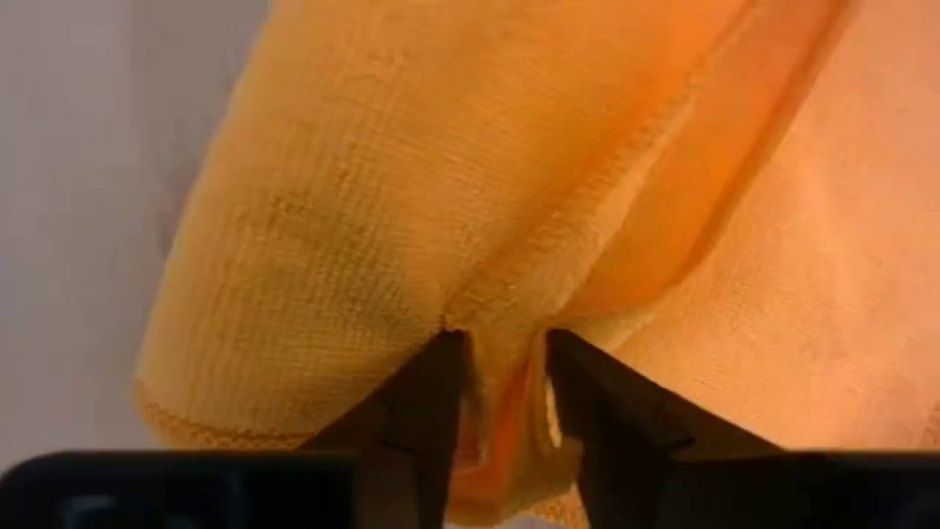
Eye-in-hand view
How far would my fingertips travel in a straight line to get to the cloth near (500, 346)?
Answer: 0.4 cm.
